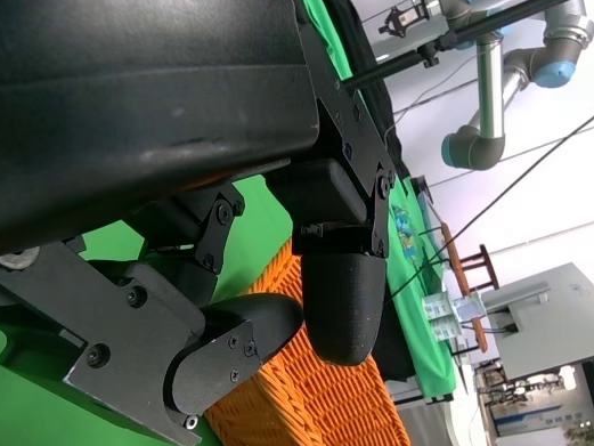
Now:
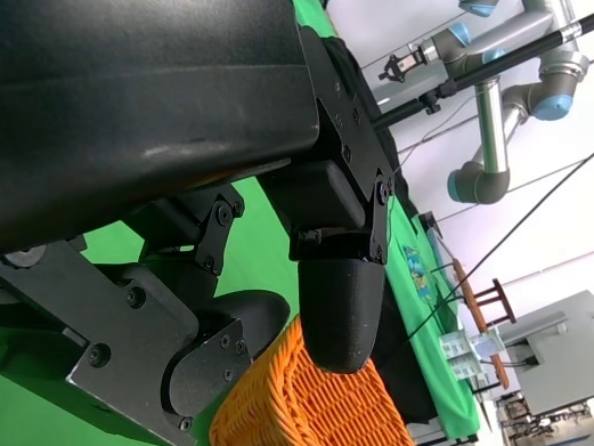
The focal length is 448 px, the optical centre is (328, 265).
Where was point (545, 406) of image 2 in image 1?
[521, 371]
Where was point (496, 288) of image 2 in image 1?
[482, 254]
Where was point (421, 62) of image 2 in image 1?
[423, 16]
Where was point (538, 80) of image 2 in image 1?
[542, 44]
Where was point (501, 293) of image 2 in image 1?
[486, 259]
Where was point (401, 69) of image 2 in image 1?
[403, 22]
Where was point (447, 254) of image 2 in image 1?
[436, 219]
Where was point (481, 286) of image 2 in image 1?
[468, 251]
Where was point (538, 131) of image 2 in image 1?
[537, 98]
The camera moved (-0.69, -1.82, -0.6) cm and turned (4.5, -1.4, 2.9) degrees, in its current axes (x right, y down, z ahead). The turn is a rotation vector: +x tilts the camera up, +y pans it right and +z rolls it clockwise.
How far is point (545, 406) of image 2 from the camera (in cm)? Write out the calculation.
Same point in image 1: (521, 371)
Lens distortion: small
With the camera's turn undone = (521, 371) rotated by (-4.5, 1.4, -2.9) degrees = (545, 400)
Parallax in y = 400 - 406 = -6 px, too small to triangulate
Estimated depth ≈ 116.0 cm
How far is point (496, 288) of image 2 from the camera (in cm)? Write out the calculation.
Same point in image 1: (482, 254)
Lens distortion: small
With the camera's turn undone = (482, 254) rotated by (-4.5, 1.4, -2.9) degrees = (495, 281)
Parallax in y = 281 - 288 = -7 px, too small to triangulate
Estimated depth ≈ 111.6 cm
